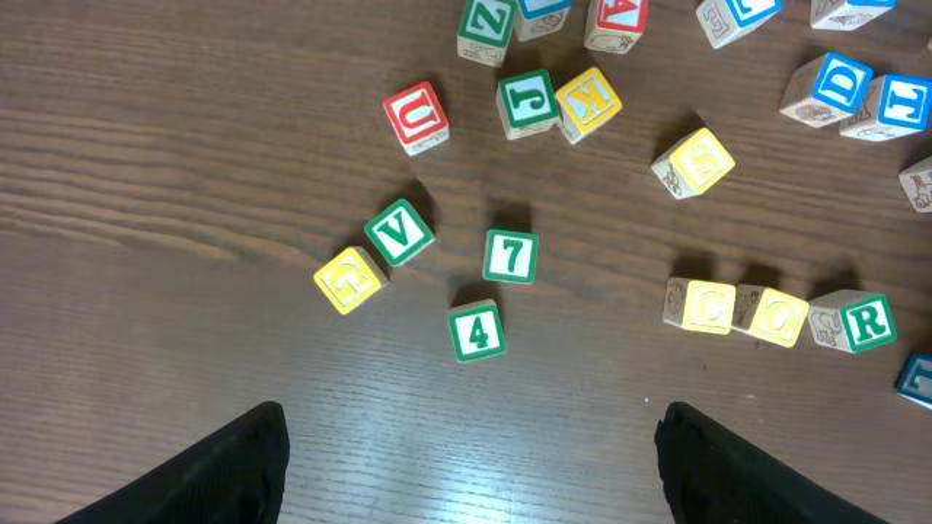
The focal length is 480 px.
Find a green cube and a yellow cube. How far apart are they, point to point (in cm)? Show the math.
Green cube: pixel (399, 233), depth ~ 28.0 cm
Yellow cube: pixel (351, 278), depth ~ 28.0 cm
Difference in the image plane ~ 3.9 cm
Depth difference = 28.0 - 28.0 = 0.0 cm
Total distance = sqrt(difference in the image plane**2 + depth difference**2) = sqrt(3.9**2 + 0.0**2) = 3.9 cm
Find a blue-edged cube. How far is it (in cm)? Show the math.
Location: (891, 117)
Edges: (886, 76), (886, 140)
Span in pixels = 140 - 76 = 64 px
Actual span ~ 4.0 cm
Distance from the camera = focal length * actual span / span in pixels = 480 * 4.0 / 64 = 30.0 cm
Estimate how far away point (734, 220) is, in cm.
31.2
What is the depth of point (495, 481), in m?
0.315
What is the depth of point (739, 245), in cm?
31.3
